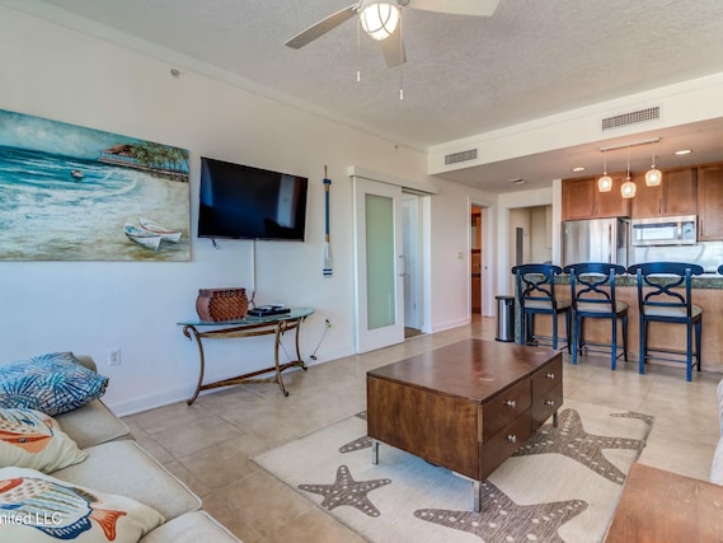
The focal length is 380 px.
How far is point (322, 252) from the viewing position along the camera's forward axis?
4118 millimetres

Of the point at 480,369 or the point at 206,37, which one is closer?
the point at 480,369

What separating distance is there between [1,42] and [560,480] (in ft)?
13.1

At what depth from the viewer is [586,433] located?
7.78 ft

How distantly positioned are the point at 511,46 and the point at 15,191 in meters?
3.54

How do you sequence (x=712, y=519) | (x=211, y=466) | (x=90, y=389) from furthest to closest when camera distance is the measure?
(x=211, y=466) → (x=90, y=389) → (x=712, y=519)

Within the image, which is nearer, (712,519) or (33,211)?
(712,519)

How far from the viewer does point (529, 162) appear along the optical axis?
4.94m

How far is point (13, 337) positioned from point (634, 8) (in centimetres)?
446

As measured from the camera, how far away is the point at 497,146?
487 cm

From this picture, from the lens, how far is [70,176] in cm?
250

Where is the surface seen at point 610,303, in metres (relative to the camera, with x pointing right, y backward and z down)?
(2.38, -3.68, 0.30)

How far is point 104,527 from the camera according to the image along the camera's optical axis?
0.75m

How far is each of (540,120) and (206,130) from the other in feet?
12.0

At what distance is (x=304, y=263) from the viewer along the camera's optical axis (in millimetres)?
3946

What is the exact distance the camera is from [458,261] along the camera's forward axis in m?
6.20

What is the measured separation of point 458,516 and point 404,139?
14.6 feet

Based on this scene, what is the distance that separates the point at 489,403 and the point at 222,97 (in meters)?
3.19

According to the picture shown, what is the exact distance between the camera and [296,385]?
11.2ft

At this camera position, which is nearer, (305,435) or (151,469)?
(151,469)

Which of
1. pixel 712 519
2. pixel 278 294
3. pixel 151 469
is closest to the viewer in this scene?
pixel 712 519

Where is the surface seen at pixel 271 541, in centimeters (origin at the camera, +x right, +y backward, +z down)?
(-36, -151, 107)

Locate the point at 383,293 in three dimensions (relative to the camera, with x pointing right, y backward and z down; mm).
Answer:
(276, -4897, 277)
